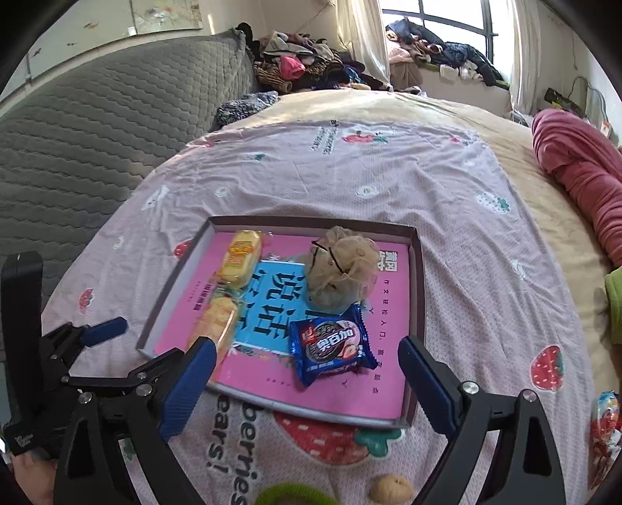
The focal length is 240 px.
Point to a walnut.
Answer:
(391, 490)

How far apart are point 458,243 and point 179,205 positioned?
0.511 meters

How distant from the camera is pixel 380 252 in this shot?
0.289 m

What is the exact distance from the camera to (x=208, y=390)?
21.6 cm

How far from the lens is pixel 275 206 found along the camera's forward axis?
36.1 centimetres

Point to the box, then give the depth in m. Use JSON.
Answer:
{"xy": [418, 280], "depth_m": 0.238}

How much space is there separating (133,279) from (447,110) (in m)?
1.263

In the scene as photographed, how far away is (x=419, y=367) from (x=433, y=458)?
0.145 m

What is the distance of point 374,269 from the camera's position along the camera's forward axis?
23.4 cm

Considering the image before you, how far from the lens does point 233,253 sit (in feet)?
0.957

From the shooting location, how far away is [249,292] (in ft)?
0.929

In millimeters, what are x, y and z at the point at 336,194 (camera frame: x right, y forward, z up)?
(44, 368, 124)

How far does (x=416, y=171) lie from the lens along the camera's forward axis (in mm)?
378

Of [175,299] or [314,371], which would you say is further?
[175,299]

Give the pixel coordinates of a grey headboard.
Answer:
(97, 128)

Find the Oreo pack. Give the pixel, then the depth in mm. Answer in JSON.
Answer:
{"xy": [332, 346], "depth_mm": 203}

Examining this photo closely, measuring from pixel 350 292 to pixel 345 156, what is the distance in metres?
0.336

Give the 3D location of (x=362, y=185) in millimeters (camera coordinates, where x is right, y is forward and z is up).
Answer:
(90, 374, 143)

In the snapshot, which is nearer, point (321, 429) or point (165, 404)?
point (165, 404)

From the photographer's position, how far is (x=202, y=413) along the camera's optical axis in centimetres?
19.9

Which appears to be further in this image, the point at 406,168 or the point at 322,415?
the point at 406,168
